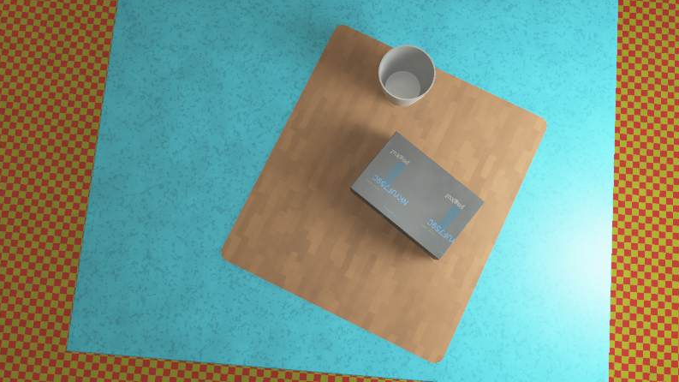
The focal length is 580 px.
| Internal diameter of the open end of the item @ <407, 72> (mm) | 94 |
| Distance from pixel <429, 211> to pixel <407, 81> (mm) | 256 |
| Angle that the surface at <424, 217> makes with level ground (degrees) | 0 |
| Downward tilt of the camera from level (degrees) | 84 |
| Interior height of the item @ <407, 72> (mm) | 93 |
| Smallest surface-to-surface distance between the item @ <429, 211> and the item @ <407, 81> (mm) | 51 |
